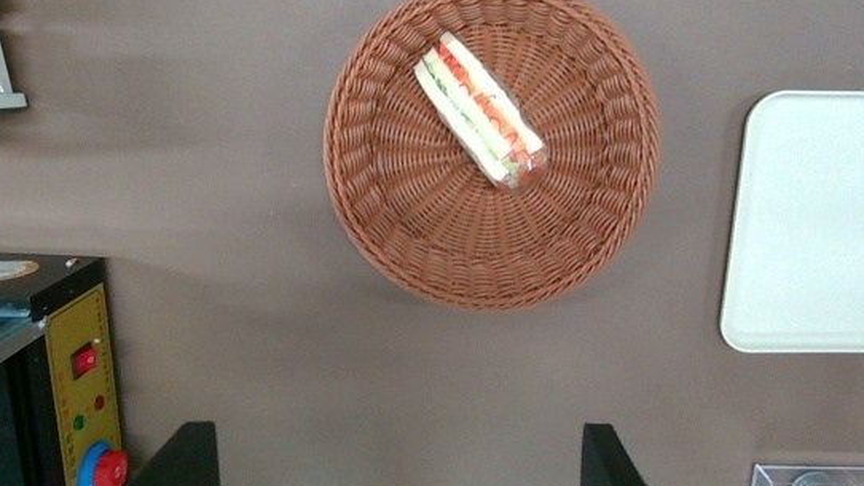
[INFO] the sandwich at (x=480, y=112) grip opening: 5.3 centimeters
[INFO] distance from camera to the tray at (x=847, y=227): 61.5 centimeters
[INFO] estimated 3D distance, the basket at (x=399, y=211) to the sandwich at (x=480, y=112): 15.3 centimeters
